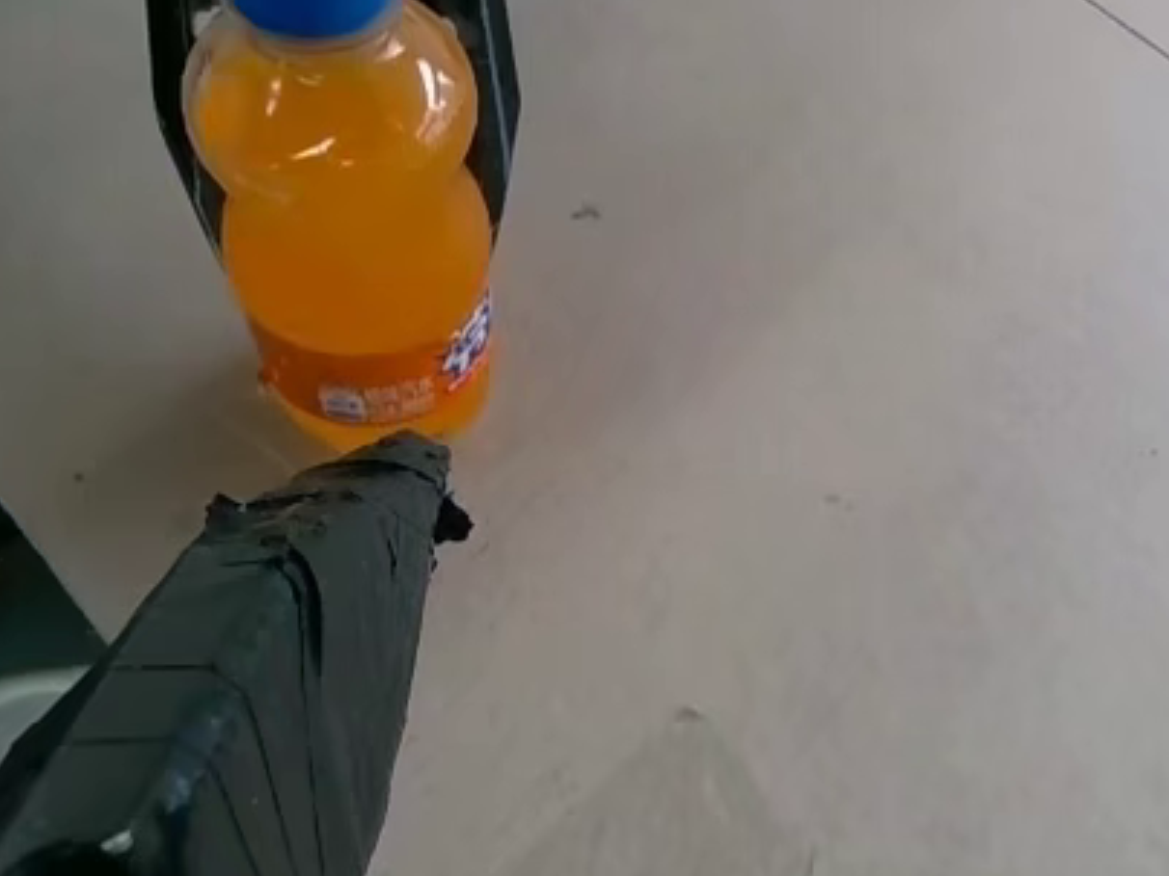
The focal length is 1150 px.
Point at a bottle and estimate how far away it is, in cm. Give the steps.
Position in the image: (331, 93)
Edges: (212, 174), (467, 142)
Size in the image = sqrt((467 - 212)^2 + (174 - 142)^2) = 257 px
Physical size: about 4.8 cm
Depth = focal length * physical size / size in the image = 1150 * 4.8 / 257 = 21.5 cm
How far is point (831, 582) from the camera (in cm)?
30.3
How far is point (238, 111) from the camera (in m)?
0.209
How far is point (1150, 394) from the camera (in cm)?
34.1
